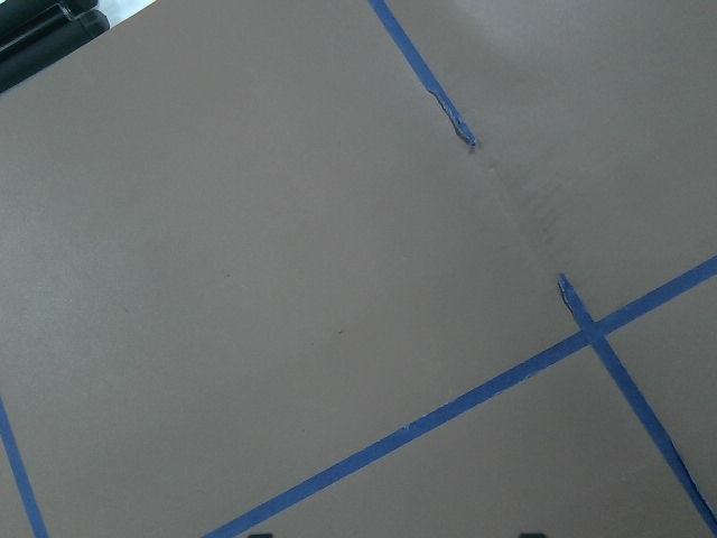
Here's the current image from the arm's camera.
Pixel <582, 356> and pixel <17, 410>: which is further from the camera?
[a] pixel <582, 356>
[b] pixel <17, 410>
b

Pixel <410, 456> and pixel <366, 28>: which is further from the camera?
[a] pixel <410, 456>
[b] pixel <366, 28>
b

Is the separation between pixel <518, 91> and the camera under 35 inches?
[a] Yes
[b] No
a

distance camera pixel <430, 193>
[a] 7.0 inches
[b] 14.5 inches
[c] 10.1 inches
b

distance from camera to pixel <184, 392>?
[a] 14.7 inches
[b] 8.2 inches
a

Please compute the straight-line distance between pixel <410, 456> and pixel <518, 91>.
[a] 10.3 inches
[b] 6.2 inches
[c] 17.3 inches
a

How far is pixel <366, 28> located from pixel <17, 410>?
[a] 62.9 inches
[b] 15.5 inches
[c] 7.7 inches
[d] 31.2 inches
b

